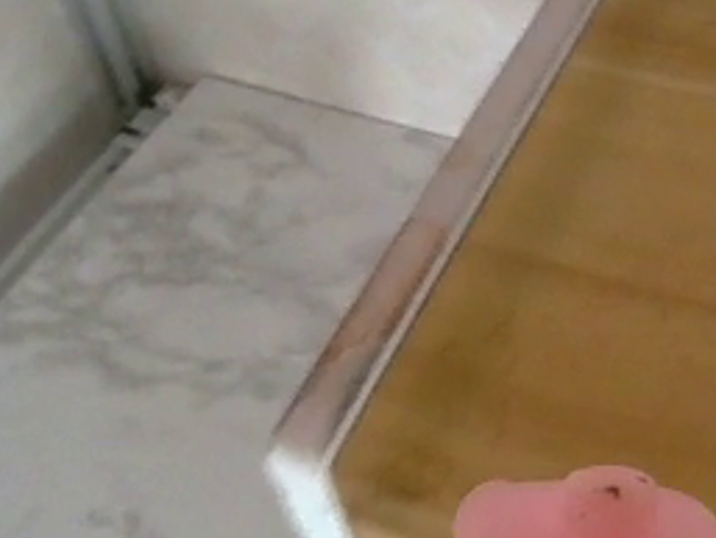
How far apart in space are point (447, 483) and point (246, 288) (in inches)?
19.63

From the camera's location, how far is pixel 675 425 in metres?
0.21

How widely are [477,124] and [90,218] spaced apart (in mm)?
561

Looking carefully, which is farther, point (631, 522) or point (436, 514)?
point (436, 514)

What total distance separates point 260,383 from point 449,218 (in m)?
0.44

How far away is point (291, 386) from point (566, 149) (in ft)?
1.32

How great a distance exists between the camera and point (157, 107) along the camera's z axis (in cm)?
86.4

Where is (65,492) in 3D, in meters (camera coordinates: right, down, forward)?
(-0.154, 0.120, 0.634)

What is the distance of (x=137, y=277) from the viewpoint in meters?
0.73

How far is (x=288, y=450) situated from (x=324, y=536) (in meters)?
0.03

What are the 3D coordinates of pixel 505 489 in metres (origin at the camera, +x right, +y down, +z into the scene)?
(0.012, 0.018, 0.089)

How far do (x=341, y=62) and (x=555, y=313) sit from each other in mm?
554

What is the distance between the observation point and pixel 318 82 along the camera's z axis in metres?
0.80

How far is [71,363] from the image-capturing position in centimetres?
69.3

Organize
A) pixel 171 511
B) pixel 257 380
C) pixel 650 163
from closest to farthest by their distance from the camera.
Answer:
pixel 650 163
pixel 171 511
pixel 257 380

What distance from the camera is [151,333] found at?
0.70m

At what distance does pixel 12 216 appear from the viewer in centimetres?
82.8

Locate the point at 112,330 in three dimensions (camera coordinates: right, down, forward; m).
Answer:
(-0.144, 0.037, 0.703)

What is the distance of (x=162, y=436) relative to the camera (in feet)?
2.12

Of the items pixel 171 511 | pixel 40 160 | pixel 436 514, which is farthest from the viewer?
pixel 40 160

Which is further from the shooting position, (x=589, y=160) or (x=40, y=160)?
(x=40, y=160)

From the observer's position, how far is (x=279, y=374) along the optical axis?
66.0cm

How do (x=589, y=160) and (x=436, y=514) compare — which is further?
(x=589, y=160)
